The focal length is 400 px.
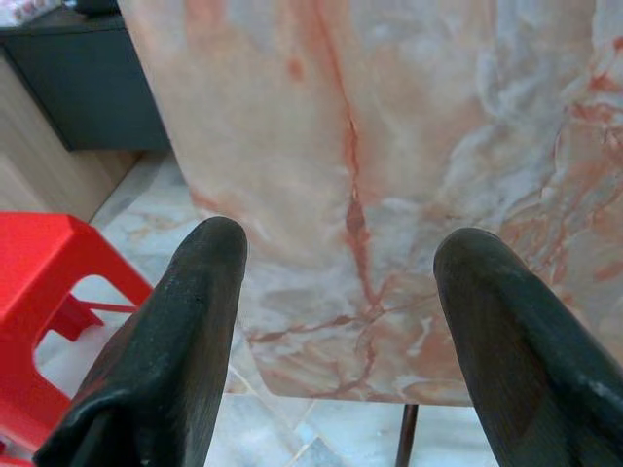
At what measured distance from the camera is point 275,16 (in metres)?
0.223

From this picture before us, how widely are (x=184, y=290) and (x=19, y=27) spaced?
114.3cm

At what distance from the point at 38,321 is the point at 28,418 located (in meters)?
0.126

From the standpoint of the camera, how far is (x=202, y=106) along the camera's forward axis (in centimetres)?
26.7

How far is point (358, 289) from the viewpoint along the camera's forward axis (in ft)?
1.229

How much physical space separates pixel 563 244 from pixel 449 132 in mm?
145

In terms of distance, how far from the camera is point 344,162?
11.13 inches

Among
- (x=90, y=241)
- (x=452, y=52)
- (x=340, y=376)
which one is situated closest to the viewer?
(x=452, y=52)

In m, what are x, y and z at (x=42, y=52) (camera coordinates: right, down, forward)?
(-0.630, -0.439, 0.912)

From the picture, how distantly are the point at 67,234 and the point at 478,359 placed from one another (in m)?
0.617

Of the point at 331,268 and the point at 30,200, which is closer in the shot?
the point at 331,268

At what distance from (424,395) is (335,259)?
272 mm

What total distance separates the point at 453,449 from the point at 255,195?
630mm

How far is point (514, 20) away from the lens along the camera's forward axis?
208 mm

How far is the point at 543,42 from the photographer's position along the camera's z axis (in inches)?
8.41

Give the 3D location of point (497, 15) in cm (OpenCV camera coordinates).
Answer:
(10.1, -12.0, 20.7)

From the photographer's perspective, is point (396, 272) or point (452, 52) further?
point (396, 272)

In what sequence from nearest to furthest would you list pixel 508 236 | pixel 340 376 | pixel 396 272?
pixel 508 236 → pixel 396 272 → pixel 340 376

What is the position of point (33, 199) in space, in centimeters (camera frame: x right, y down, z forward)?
(-77.2, -10.6, 108.4)

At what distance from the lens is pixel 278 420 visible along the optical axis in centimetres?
76.7

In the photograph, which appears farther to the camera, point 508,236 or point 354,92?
point 508,236

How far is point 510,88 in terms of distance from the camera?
0.762 ft

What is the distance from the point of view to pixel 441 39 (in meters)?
0.219
